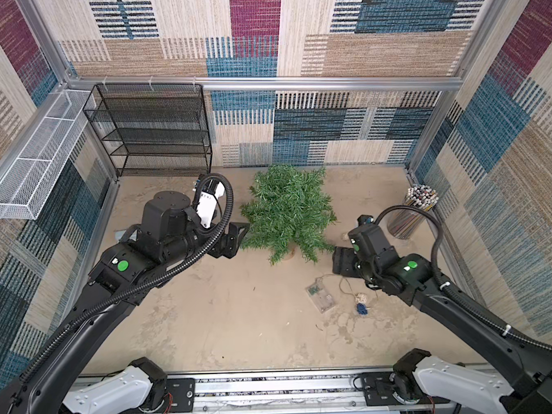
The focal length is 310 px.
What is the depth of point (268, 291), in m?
0.920
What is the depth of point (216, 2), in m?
0.797
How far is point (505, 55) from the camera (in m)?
0.803
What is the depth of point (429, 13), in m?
0.837
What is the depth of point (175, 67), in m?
0.941
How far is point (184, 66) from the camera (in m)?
0.939
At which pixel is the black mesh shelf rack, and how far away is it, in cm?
(136, 124), 110.5 cm
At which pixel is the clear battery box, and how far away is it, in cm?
(317, 291), 90.9 cm
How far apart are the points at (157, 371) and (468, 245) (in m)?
0.954
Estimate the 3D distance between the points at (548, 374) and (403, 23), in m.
0.842
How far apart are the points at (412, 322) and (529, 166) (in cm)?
48.7
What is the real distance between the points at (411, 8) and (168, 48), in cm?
66.9
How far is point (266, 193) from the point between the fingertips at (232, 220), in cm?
12.2
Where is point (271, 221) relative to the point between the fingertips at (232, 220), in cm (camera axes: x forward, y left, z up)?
9.2, -8.9, -0.9
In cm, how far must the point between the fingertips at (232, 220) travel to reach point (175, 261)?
18.3
